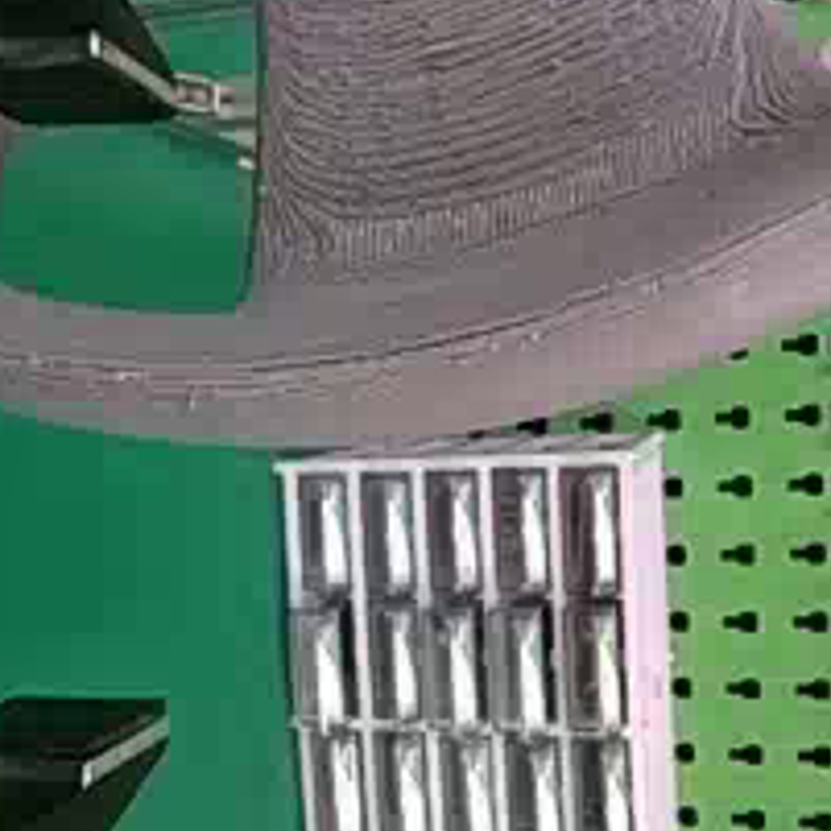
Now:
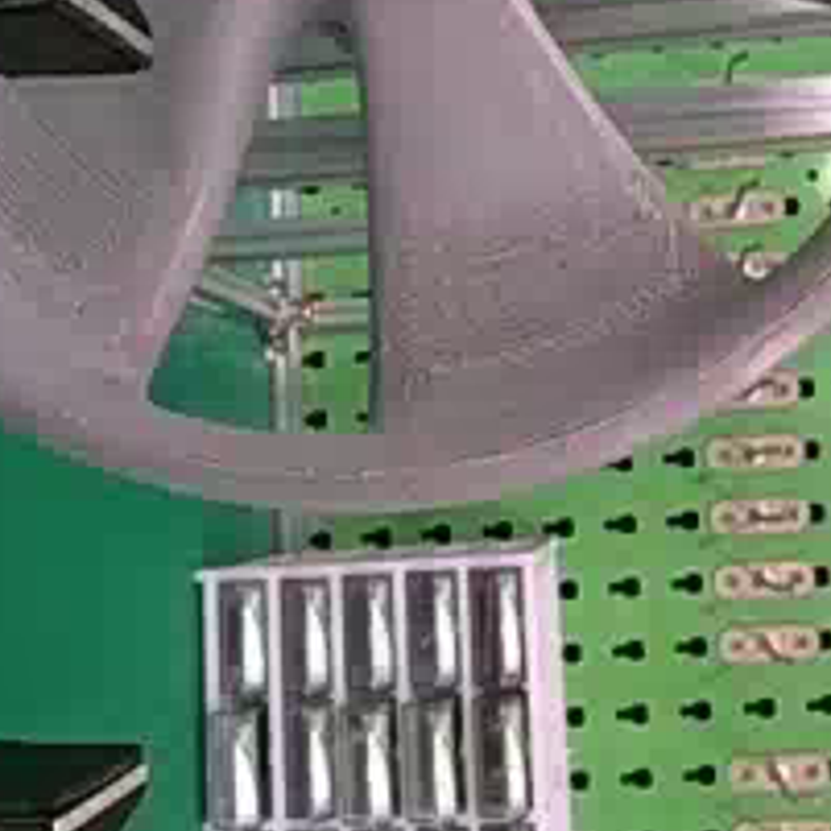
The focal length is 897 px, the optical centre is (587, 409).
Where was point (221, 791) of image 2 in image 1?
[305, 690]
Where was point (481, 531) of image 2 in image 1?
[580, 423]
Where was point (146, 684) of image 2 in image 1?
[224, 580]
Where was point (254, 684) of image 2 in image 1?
[336, 582]
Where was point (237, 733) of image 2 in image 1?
[319, 633]
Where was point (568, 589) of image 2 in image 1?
[673, 486]
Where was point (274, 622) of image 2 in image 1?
[356, 518]
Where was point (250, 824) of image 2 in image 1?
[336, 723]
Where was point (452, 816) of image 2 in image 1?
[541, 727]
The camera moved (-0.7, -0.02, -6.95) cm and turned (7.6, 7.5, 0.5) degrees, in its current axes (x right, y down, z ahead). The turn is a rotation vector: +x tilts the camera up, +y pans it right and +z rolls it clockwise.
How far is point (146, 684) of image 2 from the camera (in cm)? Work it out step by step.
Match in image 1: (224, 580)
Lens distortion: small
Without the rotation = (224, 580) rotated by (-7.6, -7.5, -0.5) degrees = (64, 728)
Disparity in x = 64 - 146 = -82 px
Pixels from centre = 64 - 587 = -523 px
Depth = (focal length * move right - pixels from centre * move ahead) / disparity = (897 * (-0.7) - (-523) * (-6.95)) / (-82) = (-627.9 - 3634.85) / (-82) = -4262.75 / (-82) = 52.0 cm
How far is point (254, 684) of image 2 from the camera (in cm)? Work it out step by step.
Match in image 1: (336, 582)
Lens distortion: small
Without the rotation = (336, 582) rotated by (-7.6, -7.5, -0.5) degrees = (194, 724)
Disparity in x = 194 - 254 = -60 px
Pixels from centre = 194 - 587 = -393 px
Depth = (focal length * move right - pixels from centre * move ahead) / disparity = (897 * (-0.7) - (-393) * (-6.95)) / (-60) = (-627.9 - 2731.35) / (-60) = -3359.25 / (-60) = 56.0 cm
